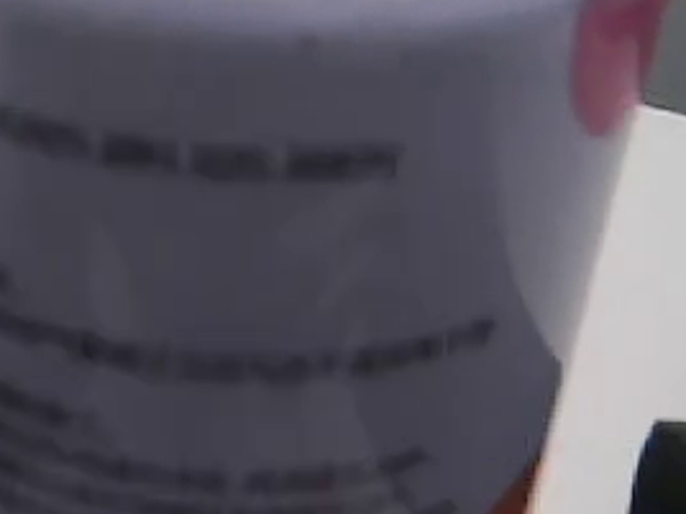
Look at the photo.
**If you measured straight from the point at (55, 443) to the point at (21, 144) with a ruler, what would you get? Give it in cm. Roughly is fine. Format: JSON**
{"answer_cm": 2}

**Taking 4 cm as the threshold, is the point at (249, 121) beyond it from the camera? Format: JSON**
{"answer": true}

**Determine whether the point at (213, 88) is positioned at a distance of less than 17 cm from the camera. Format: JSON**
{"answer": true}

**i need the depth for the point at (441, 428)
Give it in cm. Roughly is fine. Format: JSON**
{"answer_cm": 9}

